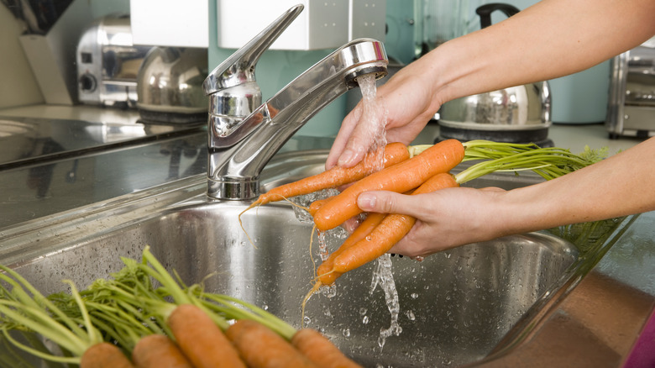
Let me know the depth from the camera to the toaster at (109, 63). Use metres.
About 2.08 m.

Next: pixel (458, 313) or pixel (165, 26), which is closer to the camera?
Pixel (458, 313).

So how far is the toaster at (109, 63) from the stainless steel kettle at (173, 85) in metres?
About 0.18 m.

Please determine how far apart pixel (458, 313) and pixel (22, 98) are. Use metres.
About 0.93 m.

